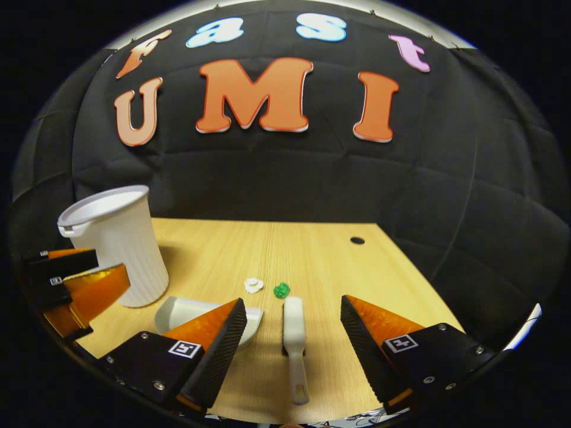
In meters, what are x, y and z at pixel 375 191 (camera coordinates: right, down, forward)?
(0.329, -0.096, 0.637)

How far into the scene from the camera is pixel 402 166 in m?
0.579

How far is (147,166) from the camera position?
58.2 cm

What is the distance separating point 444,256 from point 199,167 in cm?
103.8

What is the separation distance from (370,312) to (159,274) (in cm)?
40.3

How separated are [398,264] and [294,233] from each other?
36.5cm

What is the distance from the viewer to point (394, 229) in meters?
0.713

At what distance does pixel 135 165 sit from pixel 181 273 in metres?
0.549

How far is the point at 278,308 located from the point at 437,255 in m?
0.714

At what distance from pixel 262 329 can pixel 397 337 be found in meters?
0.301

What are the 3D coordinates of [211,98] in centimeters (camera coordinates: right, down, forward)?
(-23.7, -42.3, 47.1)

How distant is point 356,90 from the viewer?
46.0cm

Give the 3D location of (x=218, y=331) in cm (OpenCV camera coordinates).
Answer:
(-3.9, 7.7, 8.6)

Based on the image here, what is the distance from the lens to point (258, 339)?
0.267 metres

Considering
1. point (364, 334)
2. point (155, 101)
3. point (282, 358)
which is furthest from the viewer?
point (155, 101)

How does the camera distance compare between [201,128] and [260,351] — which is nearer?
[260,351]

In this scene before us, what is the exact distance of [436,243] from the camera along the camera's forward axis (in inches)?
23.88

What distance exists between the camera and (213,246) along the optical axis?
55.9 centimetres

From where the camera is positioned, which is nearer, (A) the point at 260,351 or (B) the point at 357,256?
(A) the point at 260,351

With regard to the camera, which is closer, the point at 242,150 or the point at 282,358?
the point at 282,358

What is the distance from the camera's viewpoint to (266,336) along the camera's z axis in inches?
10.77

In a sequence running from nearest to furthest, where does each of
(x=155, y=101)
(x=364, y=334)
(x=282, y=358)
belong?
(x=364, y=334)
(x=282, y=358)
(x=155, y=101)

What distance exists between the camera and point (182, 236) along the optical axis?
601mm
